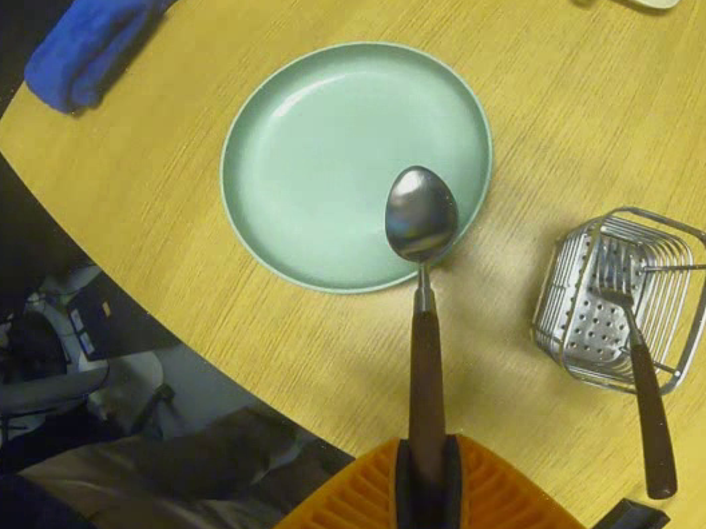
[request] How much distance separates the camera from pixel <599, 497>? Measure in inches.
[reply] About 10.4 inches.
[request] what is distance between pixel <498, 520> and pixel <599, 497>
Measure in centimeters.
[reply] About 28.2 centimeters.
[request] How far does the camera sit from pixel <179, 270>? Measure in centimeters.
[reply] About 36.8 centimeters.
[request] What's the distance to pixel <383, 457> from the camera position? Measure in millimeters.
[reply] About 125 millimeters.
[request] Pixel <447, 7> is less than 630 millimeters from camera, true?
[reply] Yes.
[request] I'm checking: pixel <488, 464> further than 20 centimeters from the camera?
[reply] No.
